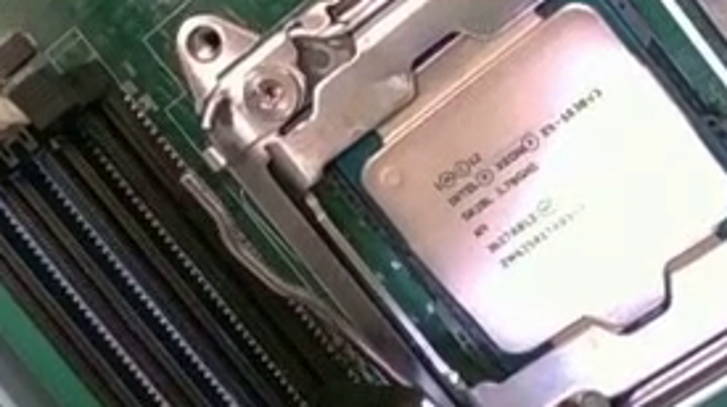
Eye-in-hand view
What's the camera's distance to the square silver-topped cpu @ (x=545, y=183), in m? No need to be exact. 0.15 m
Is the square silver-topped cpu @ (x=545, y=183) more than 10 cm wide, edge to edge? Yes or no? No
